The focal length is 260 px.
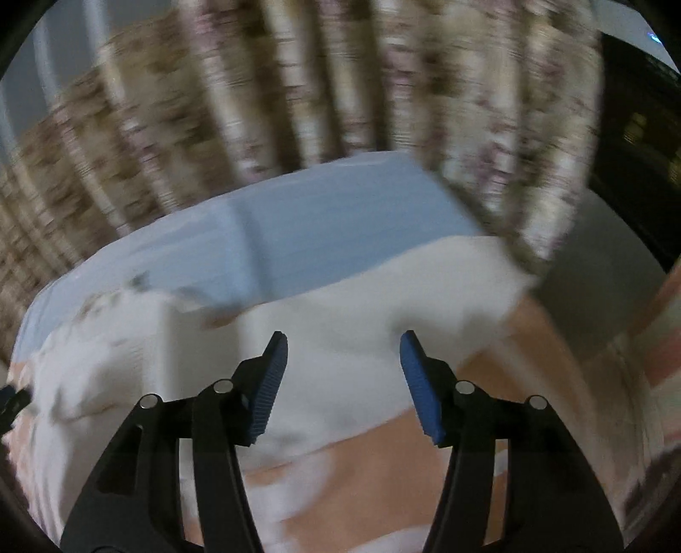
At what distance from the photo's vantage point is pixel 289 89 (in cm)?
39.7

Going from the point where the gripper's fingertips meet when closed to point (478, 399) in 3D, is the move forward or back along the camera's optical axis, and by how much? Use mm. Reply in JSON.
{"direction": "back", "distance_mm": 61}

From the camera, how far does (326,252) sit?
0.249 meters

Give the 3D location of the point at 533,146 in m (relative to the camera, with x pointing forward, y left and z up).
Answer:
(0.395, -0.408, 0.266)

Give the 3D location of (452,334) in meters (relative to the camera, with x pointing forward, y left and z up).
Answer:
(0.168, -0.078, -0.043)

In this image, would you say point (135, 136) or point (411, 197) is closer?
point (411, 197)

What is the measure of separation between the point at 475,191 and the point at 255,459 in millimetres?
620

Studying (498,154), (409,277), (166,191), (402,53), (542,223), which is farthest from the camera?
(542,223)

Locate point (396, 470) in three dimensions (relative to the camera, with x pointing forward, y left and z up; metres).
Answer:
(0.118, -0.032, -0.115)

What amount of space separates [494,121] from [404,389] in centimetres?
49.2

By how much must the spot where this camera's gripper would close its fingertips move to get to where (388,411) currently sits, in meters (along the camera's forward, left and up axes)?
(0.014, -0.028, -0.048)

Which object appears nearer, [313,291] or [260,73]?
[313,291]

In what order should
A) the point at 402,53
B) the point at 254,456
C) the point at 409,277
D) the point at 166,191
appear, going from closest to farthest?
the point at 254,456
the point at 409,277
the point at 402,53
the point at 166,191

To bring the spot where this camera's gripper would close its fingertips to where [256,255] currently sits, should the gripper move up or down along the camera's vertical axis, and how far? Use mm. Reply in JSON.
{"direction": "up", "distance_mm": 53}

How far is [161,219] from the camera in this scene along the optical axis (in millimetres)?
370

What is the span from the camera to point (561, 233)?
49.1 cm

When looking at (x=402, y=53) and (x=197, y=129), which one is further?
(x=197, y=129)

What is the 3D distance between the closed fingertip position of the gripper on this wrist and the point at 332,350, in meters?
0.053

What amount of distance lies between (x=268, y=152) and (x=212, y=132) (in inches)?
6.24

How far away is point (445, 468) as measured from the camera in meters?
0.113

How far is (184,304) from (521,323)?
302 millimetres

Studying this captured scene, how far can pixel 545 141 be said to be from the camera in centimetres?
37.9

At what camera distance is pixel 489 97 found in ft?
1.160

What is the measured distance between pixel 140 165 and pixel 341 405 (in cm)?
71.9

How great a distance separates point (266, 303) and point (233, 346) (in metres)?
0.045

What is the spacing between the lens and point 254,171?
1.596 feet

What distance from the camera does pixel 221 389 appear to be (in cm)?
7.3
